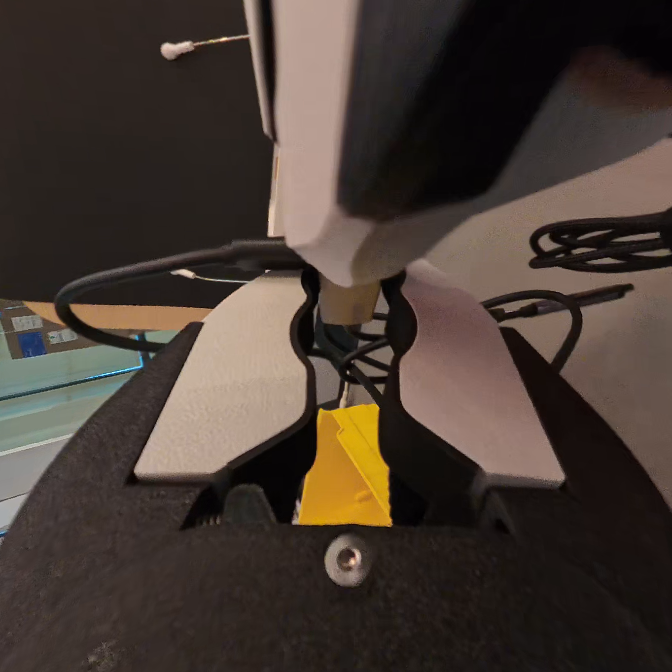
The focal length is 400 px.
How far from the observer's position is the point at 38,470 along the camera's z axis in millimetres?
3013

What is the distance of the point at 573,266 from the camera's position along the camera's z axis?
180 mm

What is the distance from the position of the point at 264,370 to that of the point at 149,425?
0.073ft

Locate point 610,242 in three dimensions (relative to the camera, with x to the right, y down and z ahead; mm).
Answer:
(115, -40, 156)

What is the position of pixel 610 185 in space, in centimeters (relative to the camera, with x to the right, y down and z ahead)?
(17.2, -9.6, 22.8)

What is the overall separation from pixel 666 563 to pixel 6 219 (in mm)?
440

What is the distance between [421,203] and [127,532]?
0.194 feet

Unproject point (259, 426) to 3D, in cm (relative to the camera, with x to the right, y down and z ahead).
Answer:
(-1.3, 1.5, 7.4)

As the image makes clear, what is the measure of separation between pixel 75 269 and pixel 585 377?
42.0 centimetres

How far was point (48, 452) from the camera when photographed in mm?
2971

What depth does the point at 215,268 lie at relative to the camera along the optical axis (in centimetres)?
36.4

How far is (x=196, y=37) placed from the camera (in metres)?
0.26

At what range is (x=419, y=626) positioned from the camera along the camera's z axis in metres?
0.05

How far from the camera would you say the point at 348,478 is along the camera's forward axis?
0.52 m

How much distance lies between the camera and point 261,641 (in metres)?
0.05

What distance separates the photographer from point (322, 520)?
1.846 feet

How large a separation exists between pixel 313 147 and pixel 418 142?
1.3 cm

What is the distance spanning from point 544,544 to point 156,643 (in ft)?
0.16
